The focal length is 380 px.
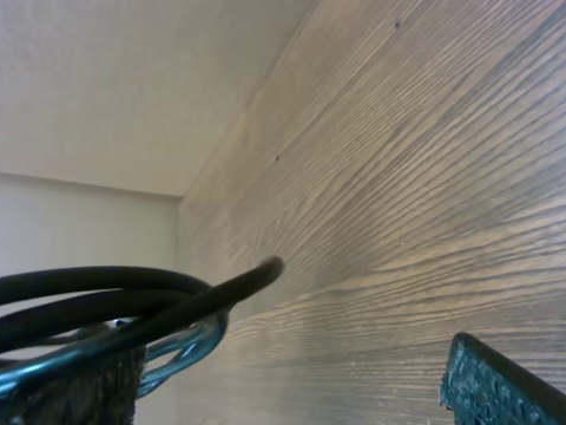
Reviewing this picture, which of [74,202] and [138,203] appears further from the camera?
[138,203]

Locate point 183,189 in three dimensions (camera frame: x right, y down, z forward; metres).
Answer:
(-0.264, -0.061, 1.035)

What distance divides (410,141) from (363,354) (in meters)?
0.21

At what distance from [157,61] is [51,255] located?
60.0 centimetres

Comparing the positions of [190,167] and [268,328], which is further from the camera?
[190,167]

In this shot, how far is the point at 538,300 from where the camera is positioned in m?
0.24

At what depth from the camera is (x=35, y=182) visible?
3.216 ft

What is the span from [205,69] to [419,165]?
428 mm

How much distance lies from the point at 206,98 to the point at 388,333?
1.722ft

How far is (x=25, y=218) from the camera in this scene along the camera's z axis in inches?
37.21

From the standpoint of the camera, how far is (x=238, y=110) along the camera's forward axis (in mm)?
735

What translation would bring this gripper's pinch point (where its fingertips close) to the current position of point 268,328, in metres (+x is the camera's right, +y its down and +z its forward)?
(-0.025, 0.136, 0.471)

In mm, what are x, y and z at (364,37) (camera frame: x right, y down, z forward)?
(91, -193, 416)

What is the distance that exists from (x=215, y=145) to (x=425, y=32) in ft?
1.89

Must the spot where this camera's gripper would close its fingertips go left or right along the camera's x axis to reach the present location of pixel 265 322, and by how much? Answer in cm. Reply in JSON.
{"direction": "left", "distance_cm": 2.9}

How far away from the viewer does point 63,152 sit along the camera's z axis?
2.714ft

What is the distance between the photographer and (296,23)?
0.55 meters

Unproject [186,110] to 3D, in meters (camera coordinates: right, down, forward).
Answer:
(-0.178, -0.190, 0.722)

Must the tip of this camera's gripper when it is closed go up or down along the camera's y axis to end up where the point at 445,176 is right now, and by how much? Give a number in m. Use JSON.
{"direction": "up", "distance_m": 0.064}

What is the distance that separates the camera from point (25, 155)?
82.7 cm

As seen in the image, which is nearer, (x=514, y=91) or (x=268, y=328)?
(x=514, y=91)

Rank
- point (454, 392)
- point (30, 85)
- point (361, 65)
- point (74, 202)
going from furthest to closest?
point (74, 202)
point (30, 85)
point (361, 65)
point (454, 392)

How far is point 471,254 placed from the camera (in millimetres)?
281

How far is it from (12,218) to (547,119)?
1.07 meters

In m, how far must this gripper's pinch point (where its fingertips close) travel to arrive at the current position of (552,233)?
0.22

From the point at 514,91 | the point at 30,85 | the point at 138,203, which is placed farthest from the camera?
the point at 138,203

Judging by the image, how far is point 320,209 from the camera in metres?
0.47
